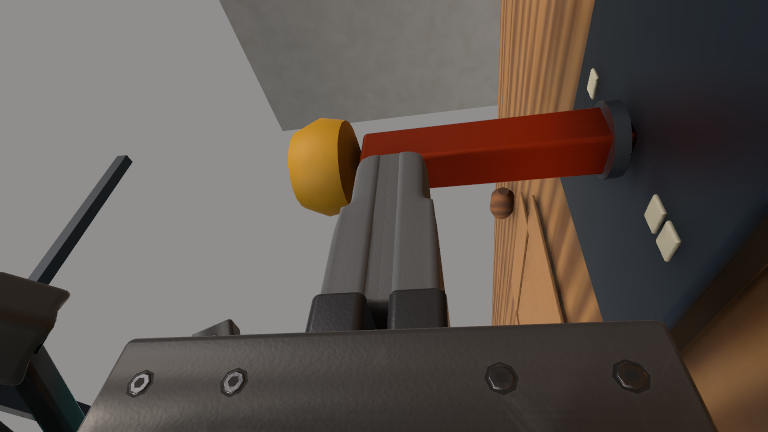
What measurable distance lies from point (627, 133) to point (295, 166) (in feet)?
0.372

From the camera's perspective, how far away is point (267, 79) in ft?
24.429

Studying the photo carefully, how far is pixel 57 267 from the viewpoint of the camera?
3.367 meters

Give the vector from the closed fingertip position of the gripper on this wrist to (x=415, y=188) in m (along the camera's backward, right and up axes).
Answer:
(0.027, 0.003, 0.002)

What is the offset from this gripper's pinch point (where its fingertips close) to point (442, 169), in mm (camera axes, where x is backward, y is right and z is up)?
(-15, 16, 12)

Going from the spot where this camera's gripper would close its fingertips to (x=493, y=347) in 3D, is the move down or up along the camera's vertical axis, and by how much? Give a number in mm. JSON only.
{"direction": "down", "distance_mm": 26}

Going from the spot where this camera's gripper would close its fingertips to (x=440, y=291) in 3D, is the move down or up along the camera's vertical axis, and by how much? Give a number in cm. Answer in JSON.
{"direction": "down", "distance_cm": 2.0}

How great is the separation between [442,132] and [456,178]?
1.8 cm

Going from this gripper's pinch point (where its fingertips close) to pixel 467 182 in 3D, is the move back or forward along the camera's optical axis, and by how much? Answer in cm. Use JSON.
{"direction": "forward", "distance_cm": 1.9}

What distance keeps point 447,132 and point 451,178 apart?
17 mm

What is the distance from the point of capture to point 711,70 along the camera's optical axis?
9.1 cm

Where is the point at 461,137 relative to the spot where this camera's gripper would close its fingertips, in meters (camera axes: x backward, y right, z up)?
(-0.013, 0.023, 0.023)

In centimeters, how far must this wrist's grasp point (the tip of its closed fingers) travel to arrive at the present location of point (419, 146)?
2.6

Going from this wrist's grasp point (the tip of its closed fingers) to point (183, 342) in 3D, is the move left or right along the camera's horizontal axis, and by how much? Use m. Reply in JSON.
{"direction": "left", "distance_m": 0.042}

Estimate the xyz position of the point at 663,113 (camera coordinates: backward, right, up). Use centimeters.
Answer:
(-11.3, 8.0, 2.9)

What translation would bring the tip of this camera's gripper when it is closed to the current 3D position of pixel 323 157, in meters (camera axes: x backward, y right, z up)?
(-0.011, -0.027, 0.016)

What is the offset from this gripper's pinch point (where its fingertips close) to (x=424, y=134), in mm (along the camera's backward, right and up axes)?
(-18, 10, 25)

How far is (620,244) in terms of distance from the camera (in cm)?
15.1

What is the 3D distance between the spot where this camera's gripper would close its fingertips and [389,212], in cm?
3.2

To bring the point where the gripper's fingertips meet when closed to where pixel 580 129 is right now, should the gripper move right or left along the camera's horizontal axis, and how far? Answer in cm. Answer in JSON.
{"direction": "right", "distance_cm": 6.2}
